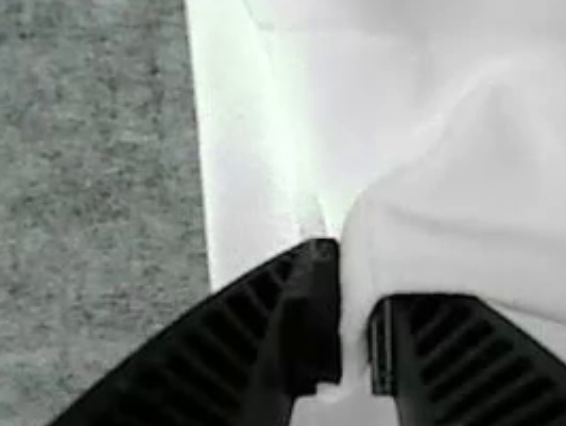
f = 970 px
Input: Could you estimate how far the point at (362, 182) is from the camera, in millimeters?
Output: 135
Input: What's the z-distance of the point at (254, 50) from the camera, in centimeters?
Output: 12.9
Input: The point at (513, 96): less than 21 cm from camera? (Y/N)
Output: Y.
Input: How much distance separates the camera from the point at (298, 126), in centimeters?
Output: 13.2
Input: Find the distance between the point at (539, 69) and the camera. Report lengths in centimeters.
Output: 12.6
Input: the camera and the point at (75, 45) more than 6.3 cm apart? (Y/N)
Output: Y.
